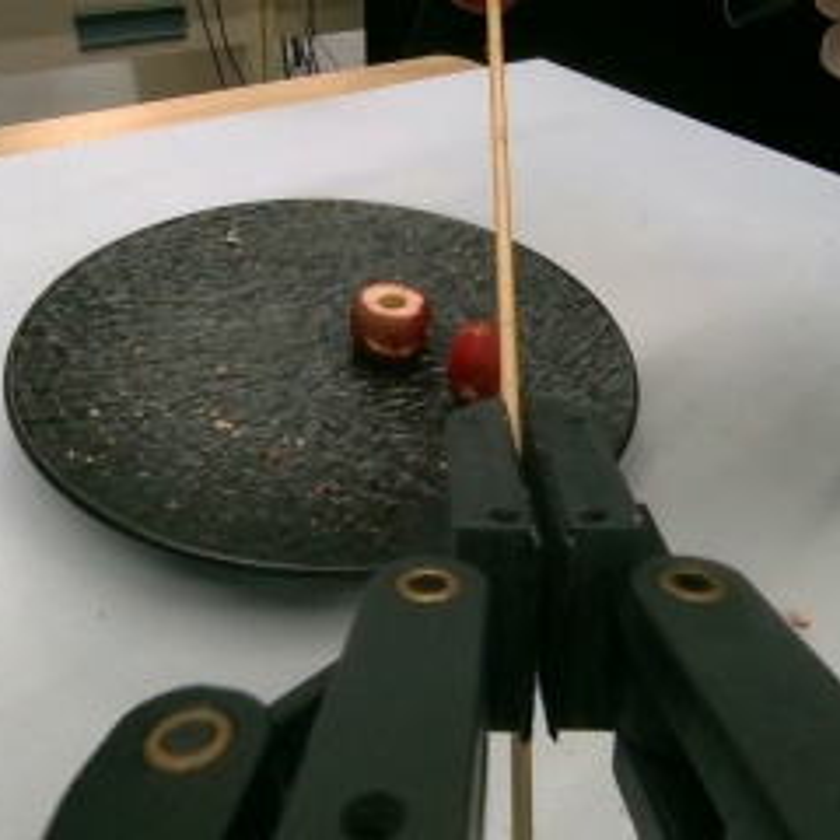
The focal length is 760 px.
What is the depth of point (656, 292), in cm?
36.1
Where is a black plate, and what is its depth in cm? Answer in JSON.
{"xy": [208, 421], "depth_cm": 24.0}
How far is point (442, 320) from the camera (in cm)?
30.2
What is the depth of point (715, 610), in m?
0.066
